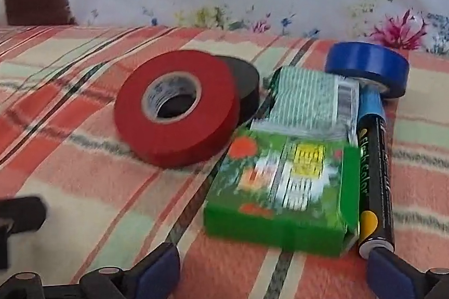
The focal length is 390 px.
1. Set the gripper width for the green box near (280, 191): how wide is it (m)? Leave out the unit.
0.061
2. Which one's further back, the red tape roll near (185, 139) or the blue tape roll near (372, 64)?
blue tape roll
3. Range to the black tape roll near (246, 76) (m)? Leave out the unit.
0.240
